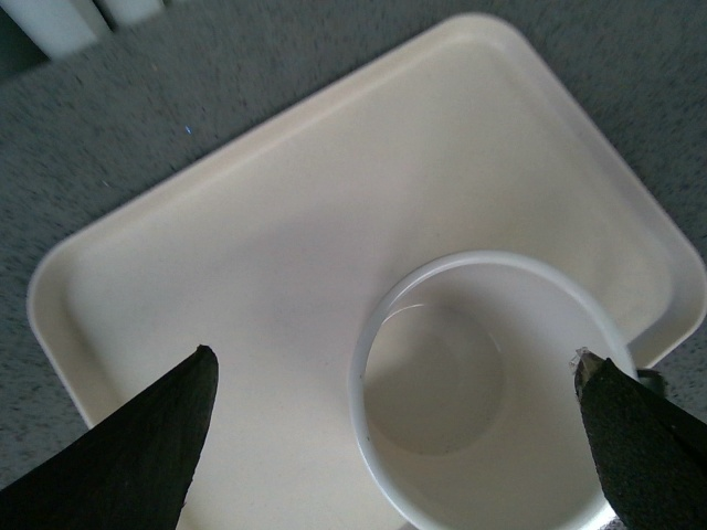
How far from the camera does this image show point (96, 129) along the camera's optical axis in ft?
0.780

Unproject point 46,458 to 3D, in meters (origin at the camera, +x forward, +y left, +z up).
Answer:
(0.200, 0.140, -0.086)

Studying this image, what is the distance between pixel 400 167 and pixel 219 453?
17.2cm

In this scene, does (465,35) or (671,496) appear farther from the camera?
(465,35)

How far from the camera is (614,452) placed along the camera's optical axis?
0.086 meters

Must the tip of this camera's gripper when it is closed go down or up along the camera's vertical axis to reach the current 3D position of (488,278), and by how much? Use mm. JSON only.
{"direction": "up", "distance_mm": 19}

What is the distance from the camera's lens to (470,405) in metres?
0.207

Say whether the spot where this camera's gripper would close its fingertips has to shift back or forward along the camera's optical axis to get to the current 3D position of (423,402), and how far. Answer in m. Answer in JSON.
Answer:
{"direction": "forward", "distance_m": 0.107}

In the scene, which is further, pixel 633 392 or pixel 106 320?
pixel 106 320

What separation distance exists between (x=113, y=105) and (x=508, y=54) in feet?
0.758

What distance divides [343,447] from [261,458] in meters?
0.039

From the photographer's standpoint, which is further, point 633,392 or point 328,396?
point 328,396

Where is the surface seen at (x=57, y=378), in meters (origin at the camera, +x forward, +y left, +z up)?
(0.208, 0.140, -0.051)

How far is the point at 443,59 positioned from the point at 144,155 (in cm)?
18.0

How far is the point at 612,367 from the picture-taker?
9.1 cm

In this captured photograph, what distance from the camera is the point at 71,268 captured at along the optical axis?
21.9 centimetres

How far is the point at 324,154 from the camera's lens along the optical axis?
0.795 feet

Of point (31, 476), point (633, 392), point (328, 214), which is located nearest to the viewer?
point (31, 476)

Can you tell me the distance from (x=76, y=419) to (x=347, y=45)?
245 mm

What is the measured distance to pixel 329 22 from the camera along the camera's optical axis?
0.862 feet

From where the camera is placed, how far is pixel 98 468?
0.207 feet

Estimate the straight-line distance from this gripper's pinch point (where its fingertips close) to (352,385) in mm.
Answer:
34

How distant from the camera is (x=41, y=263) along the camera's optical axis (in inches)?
8.53

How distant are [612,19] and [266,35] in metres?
0.216

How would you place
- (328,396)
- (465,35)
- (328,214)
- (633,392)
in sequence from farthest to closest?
(465,35) > (328,214) > (328,396) > (633,392)

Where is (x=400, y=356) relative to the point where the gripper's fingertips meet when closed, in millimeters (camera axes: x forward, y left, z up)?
(114, -14, -20)

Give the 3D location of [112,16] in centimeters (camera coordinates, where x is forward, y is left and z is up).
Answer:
(25.5, 14.1, 14.9)
